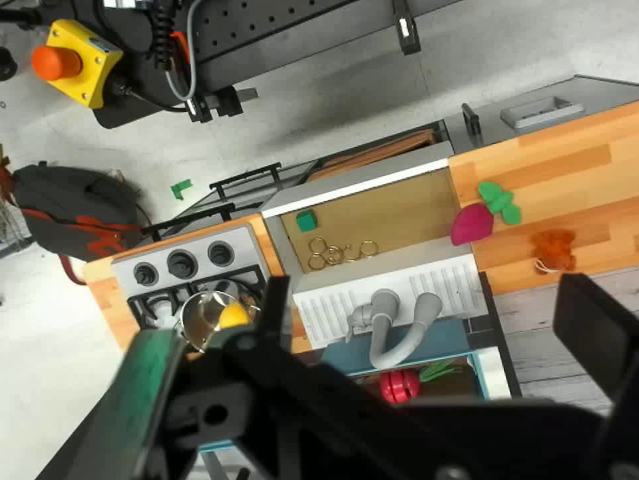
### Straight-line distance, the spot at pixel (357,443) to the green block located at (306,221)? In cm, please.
Somewhere around 85.6 centimetres.

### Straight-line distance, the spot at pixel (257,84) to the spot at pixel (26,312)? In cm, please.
Somewhere around 123.3 centimetres.

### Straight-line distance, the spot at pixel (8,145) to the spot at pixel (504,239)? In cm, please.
Somewhere around 152.8 centimetres.

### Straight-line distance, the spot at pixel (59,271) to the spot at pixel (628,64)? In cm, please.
Somewhere around 182.3 centimetres.

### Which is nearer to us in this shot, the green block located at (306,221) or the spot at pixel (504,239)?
Should be the spot at pixel (504,239).

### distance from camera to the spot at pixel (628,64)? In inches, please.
The spot at pixel (628,64) sits about 44.5 inches away.

